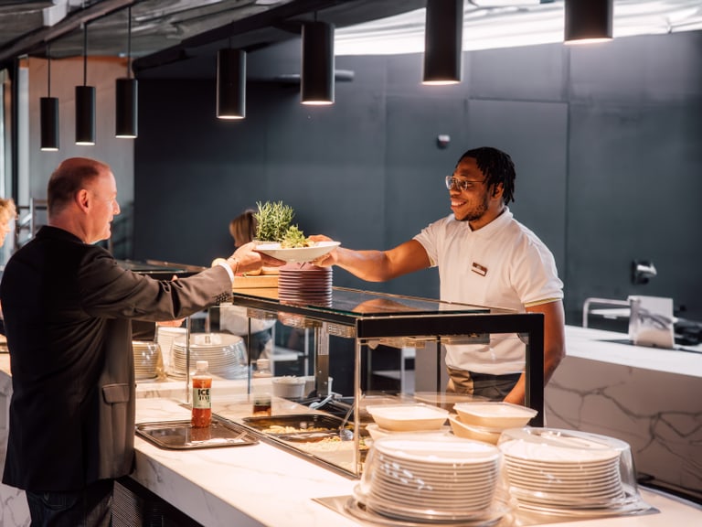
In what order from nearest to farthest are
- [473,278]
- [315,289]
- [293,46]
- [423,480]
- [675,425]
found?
[423,480]
[315,289]
[473,278]
[675,425]
[293,46]

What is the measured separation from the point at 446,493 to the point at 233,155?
22.0 feet

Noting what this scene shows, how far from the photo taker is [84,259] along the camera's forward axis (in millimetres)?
2305

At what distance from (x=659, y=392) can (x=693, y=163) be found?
17.8 feet

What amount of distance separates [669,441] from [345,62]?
4891 millimetres

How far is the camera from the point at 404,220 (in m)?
8.55

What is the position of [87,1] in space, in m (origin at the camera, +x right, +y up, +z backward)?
(-1.82, 1.81, -6.46)

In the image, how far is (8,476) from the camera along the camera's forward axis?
2.47 m

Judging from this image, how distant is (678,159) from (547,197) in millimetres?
1532

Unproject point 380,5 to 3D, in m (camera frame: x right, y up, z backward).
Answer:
(0.17, 1.46, -5.29)

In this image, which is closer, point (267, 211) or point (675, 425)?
point (267, 211)

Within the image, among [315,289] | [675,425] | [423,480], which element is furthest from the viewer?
[675,425]

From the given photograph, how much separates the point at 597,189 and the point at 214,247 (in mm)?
3724

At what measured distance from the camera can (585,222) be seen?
902cm

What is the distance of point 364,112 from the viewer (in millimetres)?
8430

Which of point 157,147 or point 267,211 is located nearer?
point 267,211

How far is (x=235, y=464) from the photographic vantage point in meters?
2.35

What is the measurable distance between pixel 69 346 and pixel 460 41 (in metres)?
1.65

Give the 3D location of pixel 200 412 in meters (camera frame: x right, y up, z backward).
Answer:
(-0.45, -0.44, -2.79)

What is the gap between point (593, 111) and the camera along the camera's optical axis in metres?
8.96

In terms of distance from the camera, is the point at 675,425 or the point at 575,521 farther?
the point at 675,425

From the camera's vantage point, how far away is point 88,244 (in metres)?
2.38

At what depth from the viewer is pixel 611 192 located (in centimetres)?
909
